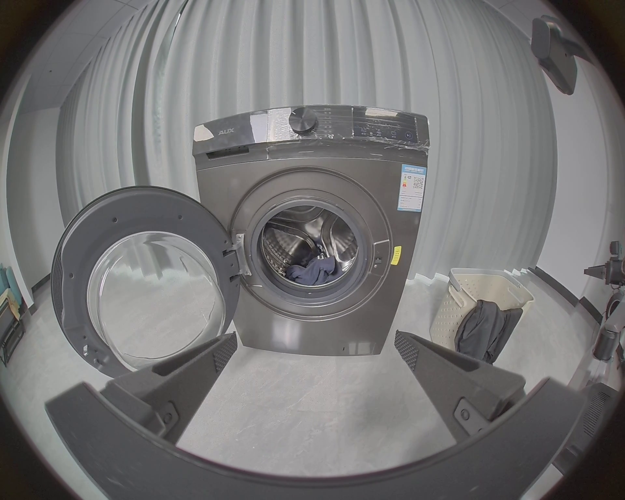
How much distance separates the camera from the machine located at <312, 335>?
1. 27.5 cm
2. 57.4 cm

2

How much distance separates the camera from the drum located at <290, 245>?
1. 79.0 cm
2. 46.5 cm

1

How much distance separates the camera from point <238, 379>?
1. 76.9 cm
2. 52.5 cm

2

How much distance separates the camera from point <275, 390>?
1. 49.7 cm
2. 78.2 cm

1

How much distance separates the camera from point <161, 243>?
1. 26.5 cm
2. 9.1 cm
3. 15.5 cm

1

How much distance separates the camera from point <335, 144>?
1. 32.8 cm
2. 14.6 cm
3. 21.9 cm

1

